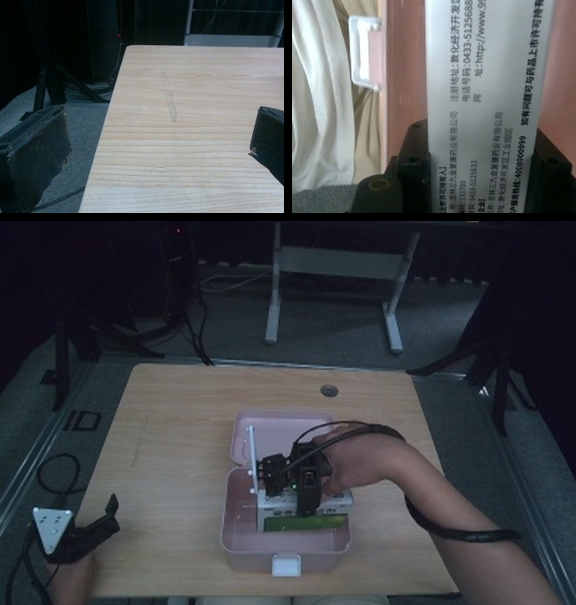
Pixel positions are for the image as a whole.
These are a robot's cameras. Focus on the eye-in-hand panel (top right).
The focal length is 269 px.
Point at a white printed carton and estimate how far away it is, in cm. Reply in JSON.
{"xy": [486, 62], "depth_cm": 6.9}
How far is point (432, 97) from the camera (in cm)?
7.3
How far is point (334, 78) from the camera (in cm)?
31.3
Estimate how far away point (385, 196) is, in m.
0.068
